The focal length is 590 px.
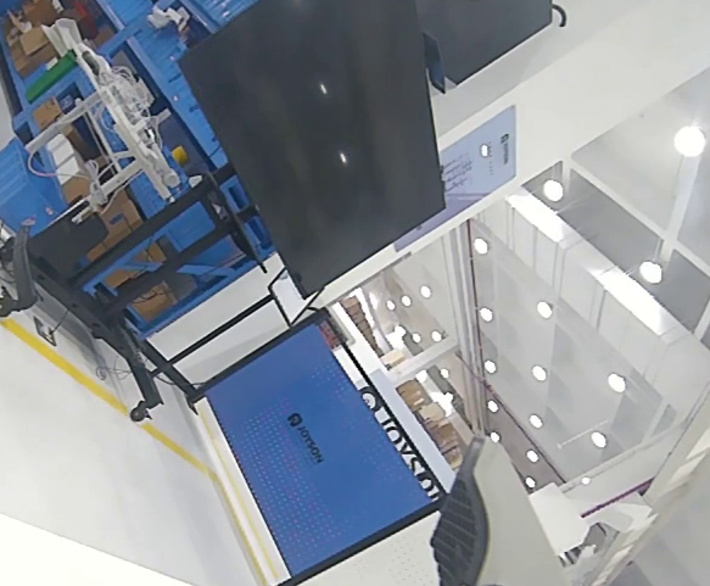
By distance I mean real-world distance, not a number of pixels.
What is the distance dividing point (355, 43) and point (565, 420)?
5.556m

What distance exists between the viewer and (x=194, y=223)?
2769mm

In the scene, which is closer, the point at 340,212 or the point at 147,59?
the point at 340,212

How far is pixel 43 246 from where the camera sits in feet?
7.432

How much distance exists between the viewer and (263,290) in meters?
3.495

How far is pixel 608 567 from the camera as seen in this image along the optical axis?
6.845 m

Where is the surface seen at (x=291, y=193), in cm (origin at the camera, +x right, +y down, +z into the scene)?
(-26.3, -41.2, 257.0)

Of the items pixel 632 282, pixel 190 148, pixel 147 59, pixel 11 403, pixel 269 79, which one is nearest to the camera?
pixel 11 403

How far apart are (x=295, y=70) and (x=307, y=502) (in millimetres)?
2305

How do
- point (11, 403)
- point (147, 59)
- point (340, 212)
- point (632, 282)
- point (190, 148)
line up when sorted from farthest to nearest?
point (632, 282)
point (147, 59)
point (190, 148)
point (340, 212)
point (11, 403)

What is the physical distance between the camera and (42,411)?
1842mm

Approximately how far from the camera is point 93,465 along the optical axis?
6.446ft

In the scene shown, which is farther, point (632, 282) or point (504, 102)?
point (632, 282)

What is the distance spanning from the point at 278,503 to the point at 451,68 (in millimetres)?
2646

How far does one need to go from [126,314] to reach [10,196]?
83.7cm

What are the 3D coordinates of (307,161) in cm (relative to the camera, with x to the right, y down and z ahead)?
(-19.5, -52.0, 251.4)

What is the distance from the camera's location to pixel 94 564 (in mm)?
469

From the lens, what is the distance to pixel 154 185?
270.5cm

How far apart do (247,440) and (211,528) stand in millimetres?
908

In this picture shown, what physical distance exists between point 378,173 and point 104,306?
1.407m

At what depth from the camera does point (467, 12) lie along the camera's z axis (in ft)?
11.767

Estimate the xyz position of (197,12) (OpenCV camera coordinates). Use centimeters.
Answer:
(-97.1, -173.9, 387.7)

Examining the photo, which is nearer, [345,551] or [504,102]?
[345,551]
